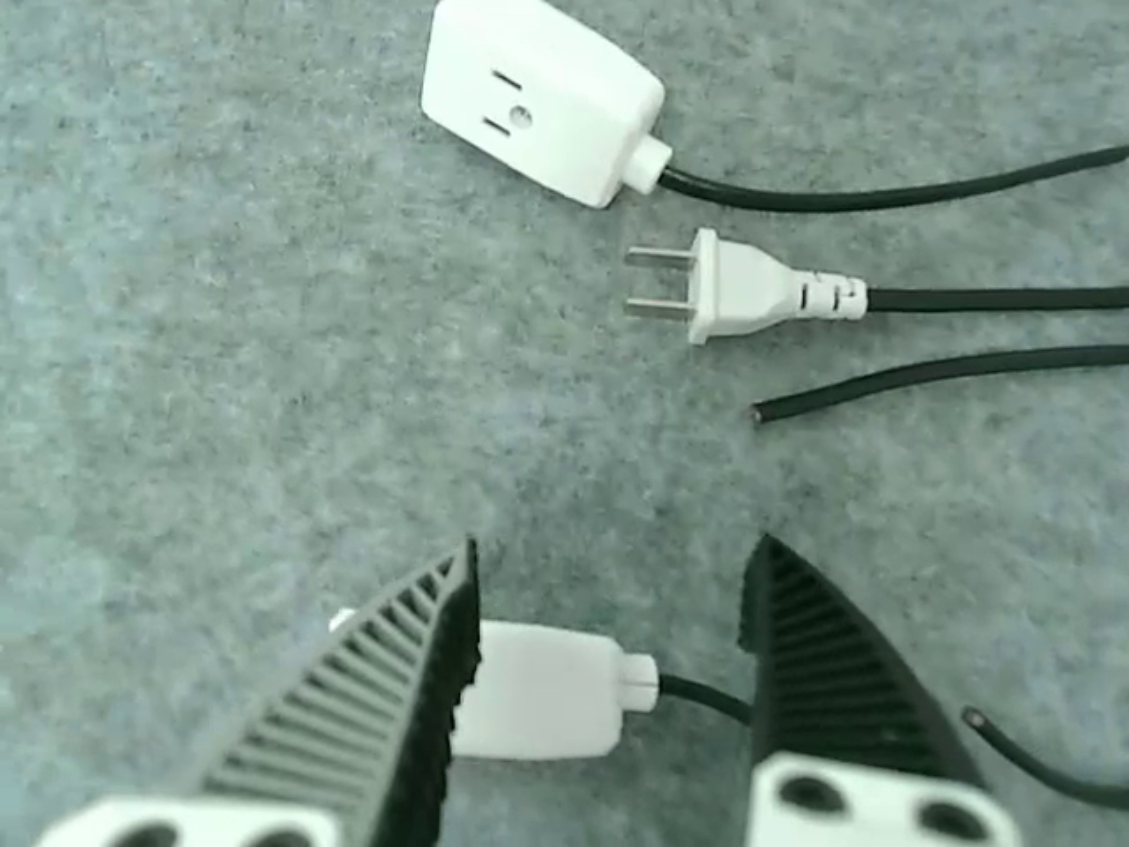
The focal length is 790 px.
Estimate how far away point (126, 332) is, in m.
0.17
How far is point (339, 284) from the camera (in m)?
0.18
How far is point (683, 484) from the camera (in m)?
0.17
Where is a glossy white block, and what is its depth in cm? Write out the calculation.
Pixel: (538, 694)
Edge pixels: (551, 757), (565, 631)
Size in the image = sqrt((565 - 551)^2 + (757 - 631)^2) = 127 px
Physical size: about 2.0 cm
Distance = focal length * physical size / size in the image = 790 * 2.0 / 127 = 12.4 cm
